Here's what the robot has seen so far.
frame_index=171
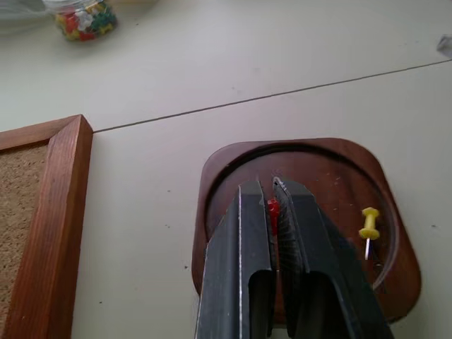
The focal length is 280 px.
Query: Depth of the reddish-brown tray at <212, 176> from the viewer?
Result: about 15.3 centimetres
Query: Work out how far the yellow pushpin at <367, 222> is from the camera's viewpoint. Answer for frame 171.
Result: about 12.5 centimetres
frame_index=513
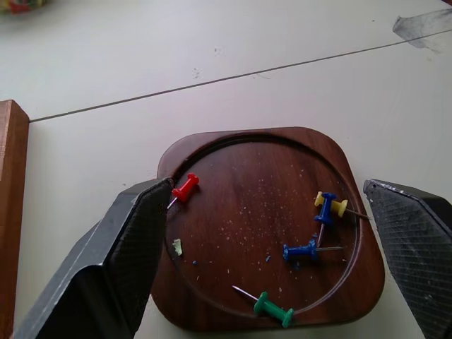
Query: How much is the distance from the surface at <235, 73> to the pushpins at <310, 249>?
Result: about 13.5 centimetres
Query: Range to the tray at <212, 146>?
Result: about 16.1 centimetres
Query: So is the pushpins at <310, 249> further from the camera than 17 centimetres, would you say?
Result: no
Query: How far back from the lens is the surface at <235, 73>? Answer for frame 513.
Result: about 20.4 centimetres
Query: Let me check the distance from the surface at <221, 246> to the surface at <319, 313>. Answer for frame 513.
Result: about 5.1 centimetres
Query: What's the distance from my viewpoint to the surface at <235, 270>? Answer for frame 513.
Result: about 12.8 centimetres
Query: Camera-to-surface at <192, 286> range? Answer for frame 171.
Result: about 12.9 centimetres
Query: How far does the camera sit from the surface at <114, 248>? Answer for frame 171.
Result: about 14.4 centimetres
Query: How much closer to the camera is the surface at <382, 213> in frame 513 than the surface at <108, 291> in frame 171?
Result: 4.0 centimetres
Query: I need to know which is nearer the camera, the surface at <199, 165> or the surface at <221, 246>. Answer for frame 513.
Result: the surface at <221, 246>
